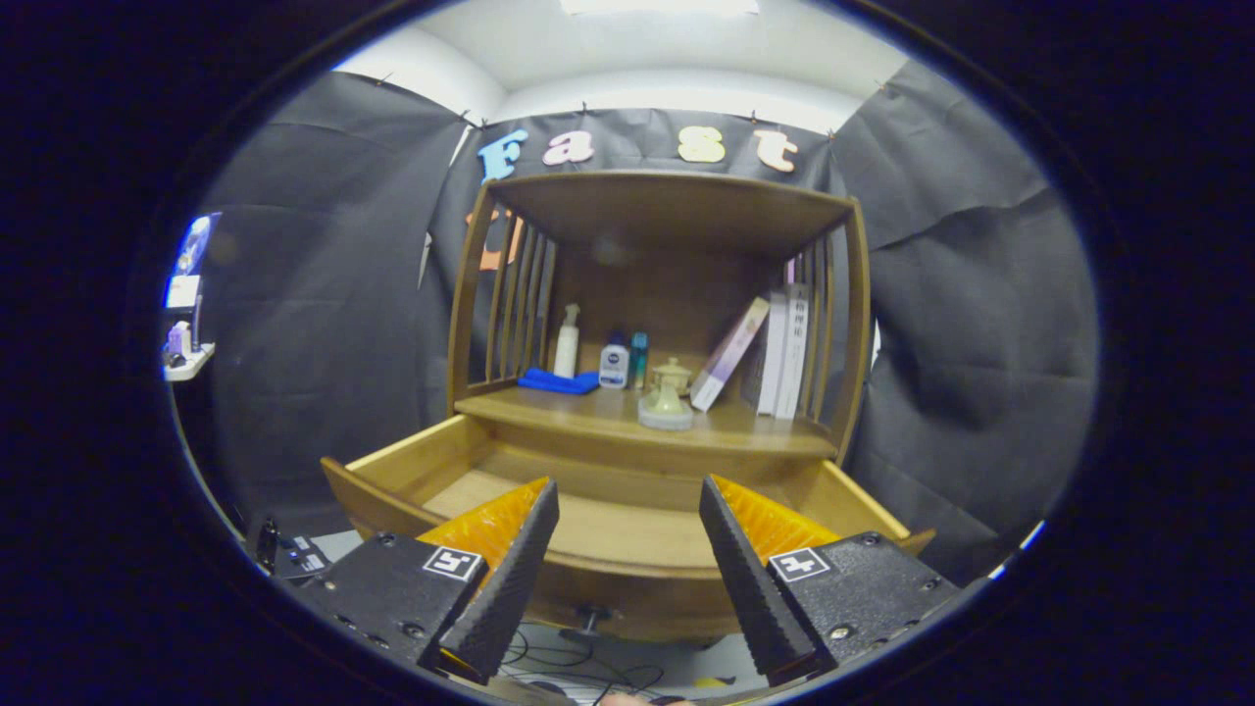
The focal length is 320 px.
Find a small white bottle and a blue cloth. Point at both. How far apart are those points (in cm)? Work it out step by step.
Small white bottle: at (569, 334), depth ~ 69.0 cm
Blue cloth: at (542, 380), depth ~ 59.1 cm
Gap in the image plane ~ 11.4 cm
Depth gap = 69.0 - 59.1 = 9.9 cm
Total distance = sqrt(gap in the image plane**2 + depth gap**2) = sqrt(11.4**2 + 9.9**2) = 15.1 cm
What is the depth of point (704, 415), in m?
0.507
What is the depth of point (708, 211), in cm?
43.9
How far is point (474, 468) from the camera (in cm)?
41.7
